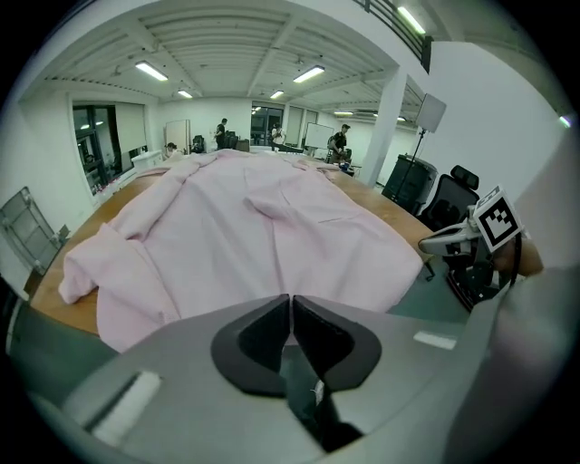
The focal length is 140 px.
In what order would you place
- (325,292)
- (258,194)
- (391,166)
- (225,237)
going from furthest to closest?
(391,166) → (258,194) → (225,237) → (325,292)

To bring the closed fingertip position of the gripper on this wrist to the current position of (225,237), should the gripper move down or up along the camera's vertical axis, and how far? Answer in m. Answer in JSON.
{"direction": "up", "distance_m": 0.041}

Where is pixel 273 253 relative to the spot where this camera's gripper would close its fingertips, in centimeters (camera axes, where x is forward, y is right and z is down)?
(6.2, -2.7, -2.3)

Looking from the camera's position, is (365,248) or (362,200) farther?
(362,200)

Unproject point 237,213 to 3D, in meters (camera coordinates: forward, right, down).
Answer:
(0.231, -0.088, -0.028)

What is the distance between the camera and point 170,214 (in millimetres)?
206

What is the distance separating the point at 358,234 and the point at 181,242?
0.284 m

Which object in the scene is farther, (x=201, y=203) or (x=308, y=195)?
(x=308, y=195)

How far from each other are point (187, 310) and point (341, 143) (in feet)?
14.700

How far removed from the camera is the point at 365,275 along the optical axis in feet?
0.543

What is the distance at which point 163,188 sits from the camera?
0.261 meters

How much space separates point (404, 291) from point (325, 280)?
0.428ft

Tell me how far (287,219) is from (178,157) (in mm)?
931

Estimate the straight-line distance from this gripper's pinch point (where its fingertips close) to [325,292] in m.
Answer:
0.051

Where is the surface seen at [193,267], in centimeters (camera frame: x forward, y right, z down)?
(13.8, -11.0, 4.5)

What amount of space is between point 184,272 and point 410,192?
231.1cm

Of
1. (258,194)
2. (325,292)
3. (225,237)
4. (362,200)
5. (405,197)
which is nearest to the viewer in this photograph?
(325,292)

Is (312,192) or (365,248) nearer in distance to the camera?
(365,248)

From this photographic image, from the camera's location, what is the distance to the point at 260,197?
29.2 centimetres

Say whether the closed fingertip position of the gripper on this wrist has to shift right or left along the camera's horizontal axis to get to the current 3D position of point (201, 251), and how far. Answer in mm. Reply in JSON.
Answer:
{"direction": "left", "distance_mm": 119}

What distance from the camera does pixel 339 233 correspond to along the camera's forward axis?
227 millimetres

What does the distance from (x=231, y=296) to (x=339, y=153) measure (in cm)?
436.4

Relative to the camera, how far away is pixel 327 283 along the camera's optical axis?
14.9cm

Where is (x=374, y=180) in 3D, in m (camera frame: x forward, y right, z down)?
(2.002, 1.450, -0.816)

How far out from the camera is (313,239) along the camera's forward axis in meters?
0.206

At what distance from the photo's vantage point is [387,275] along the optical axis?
0.168 meters

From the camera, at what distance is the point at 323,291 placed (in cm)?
14.2
